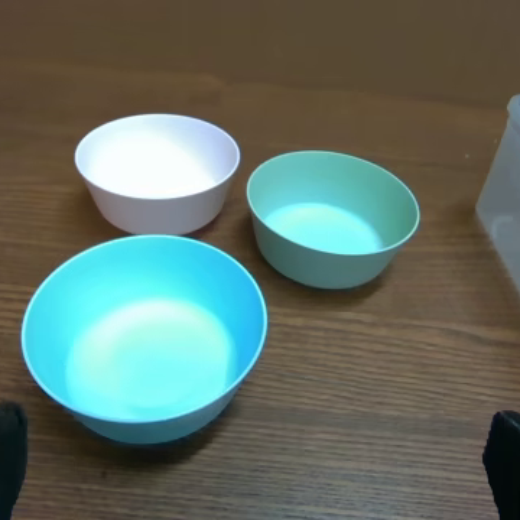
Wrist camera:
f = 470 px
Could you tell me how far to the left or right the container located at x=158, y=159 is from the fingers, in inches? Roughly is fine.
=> Left: 3 inches
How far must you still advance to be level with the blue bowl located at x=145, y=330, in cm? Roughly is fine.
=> 16 centimeters
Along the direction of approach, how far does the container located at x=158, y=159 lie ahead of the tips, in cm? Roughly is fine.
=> 32 centimeters
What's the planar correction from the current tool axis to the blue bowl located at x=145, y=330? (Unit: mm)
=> Left: 69 millimeters, down: 90 millimeters
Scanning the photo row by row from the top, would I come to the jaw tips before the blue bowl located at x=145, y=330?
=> No
